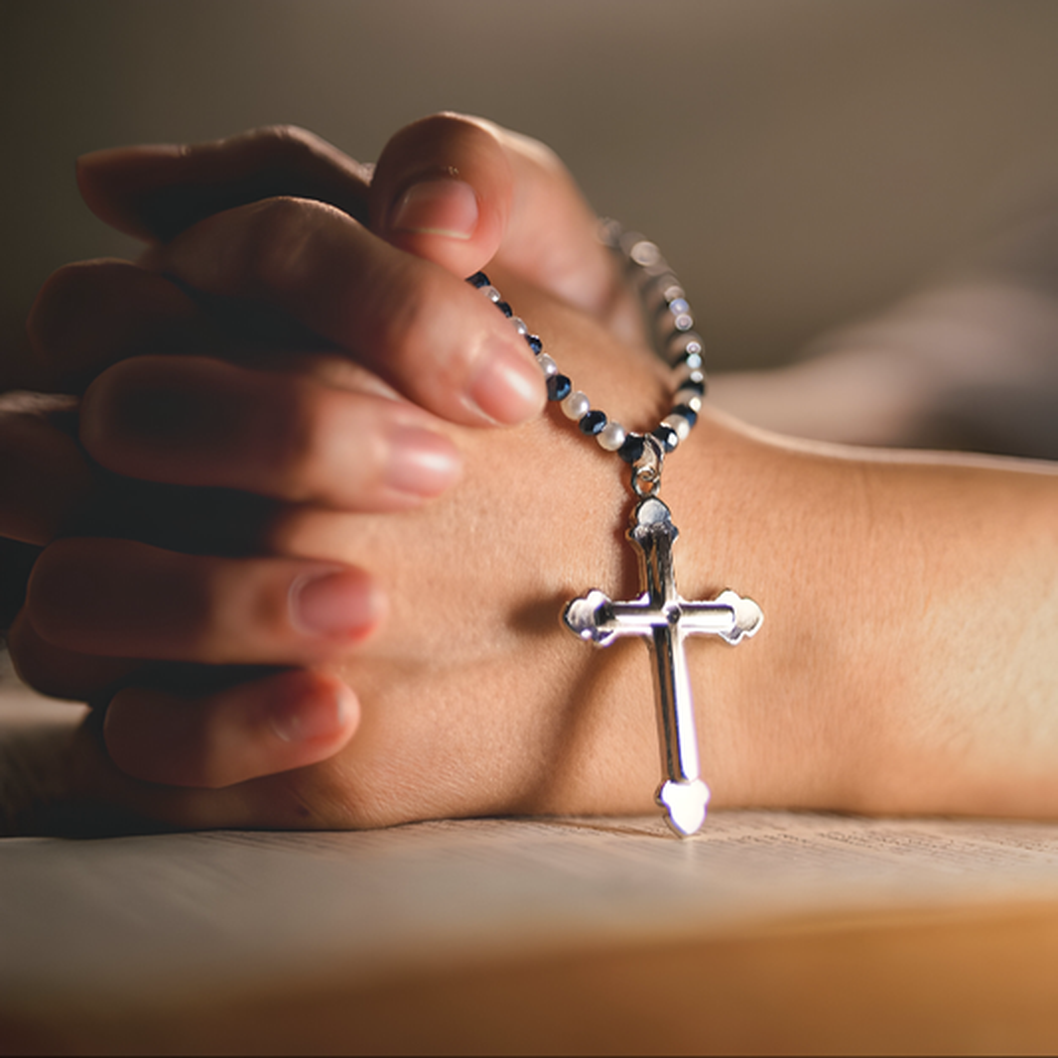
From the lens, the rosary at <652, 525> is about 17 cm away.
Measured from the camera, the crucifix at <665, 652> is 17 cm away.
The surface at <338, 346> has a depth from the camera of 16 cm.
